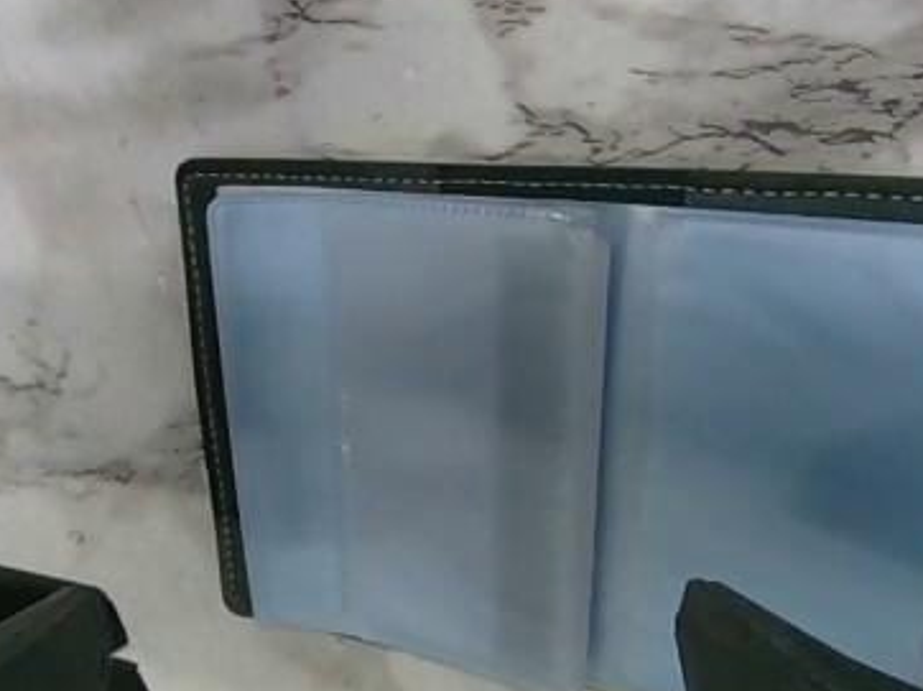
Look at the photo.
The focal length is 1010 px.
The fingertips would draw even with the card holder at (516, 404) after a forward move of 4.5 centimeters.
Centering the tool tip on the card holder at (516, 404) calls for a sideways translation of 2.2 centimeters right.
